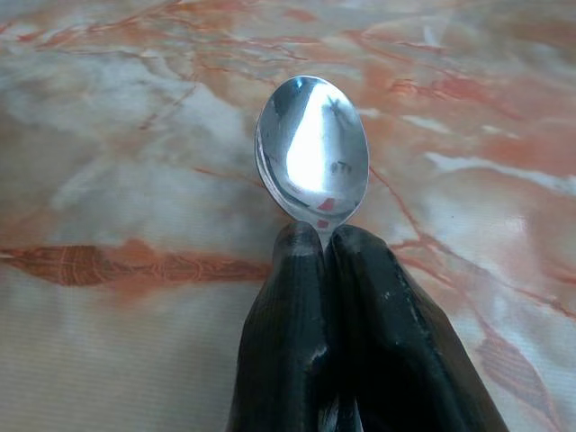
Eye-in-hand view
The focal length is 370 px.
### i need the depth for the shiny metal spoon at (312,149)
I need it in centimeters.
About 13.0 centimeters.

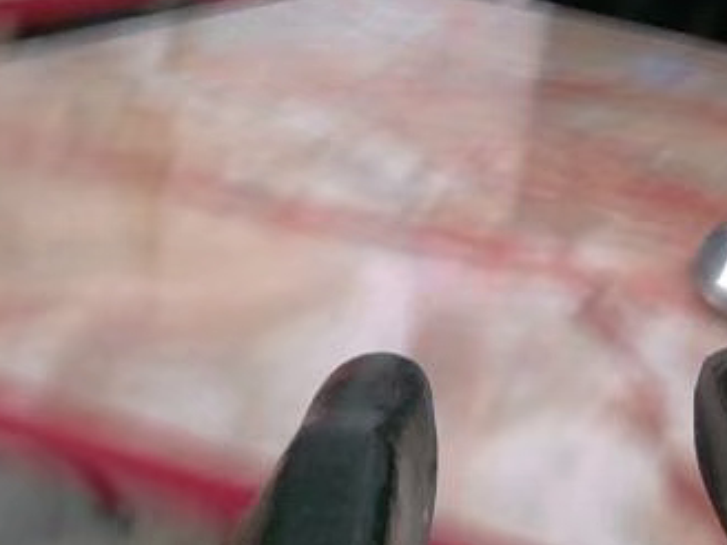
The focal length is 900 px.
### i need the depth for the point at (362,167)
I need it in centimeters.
About 42.8 centimeters.

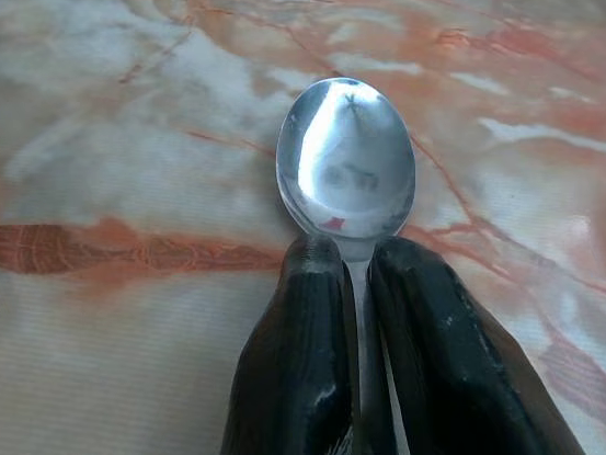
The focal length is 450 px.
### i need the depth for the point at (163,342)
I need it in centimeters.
About 9.5 centimeters.

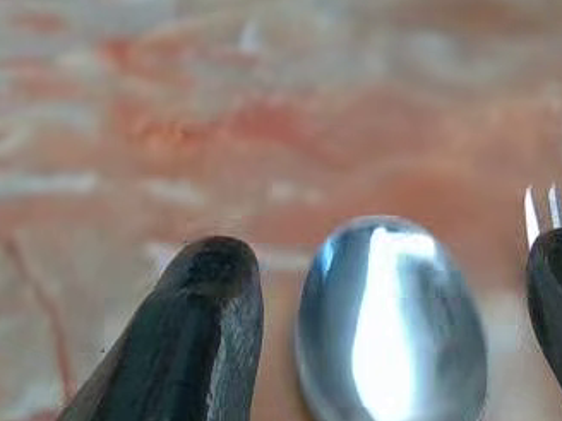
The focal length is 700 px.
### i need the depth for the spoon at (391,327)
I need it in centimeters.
About 14.1 centimeters.

